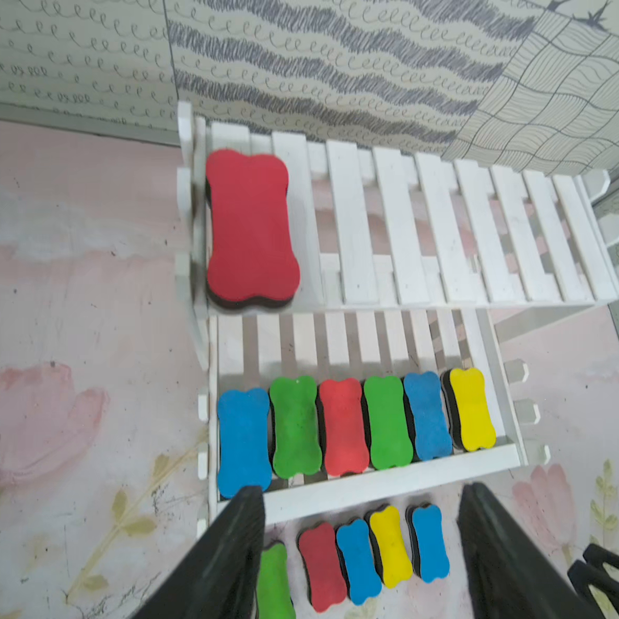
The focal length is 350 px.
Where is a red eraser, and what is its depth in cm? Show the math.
Location: (252, 264)
Edges: (252, 156), (253, 302)
Apparent size = √((253 - 252)² + (302 - 156)²) = 146 px
Actual size ≈ 6.8 cm
Depth = focal length · actual size / apparent size = 350 · 6.8 / 146 = 16.3 cm
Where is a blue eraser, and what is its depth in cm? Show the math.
Location: (241, 410)
Edges: (219, 444), (266, 442)
Apparent size = √((266 - 219)² + (444 - 442)²) = 47 px
Actual size ≈ 3.3 cm
Depth = focal length · actual size / apparent size = 350 · 3.3 / 47 = 24.6 cm
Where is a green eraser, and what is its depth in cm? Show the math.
Location: (293, 393)
Edges: (275, 428), (317, 426)
Apparent size = √((317 - 275)² + (428 - 426)²) = 42 px
Actual size ≈ 3.3 cm
Depth = focal length · actual size / apparent size = 350 · 3.3 / 42 = 27.5 cm
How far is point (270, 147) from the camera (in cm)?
20.0
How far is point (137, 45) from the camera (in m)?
0.398
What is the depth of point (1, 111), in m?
0.429
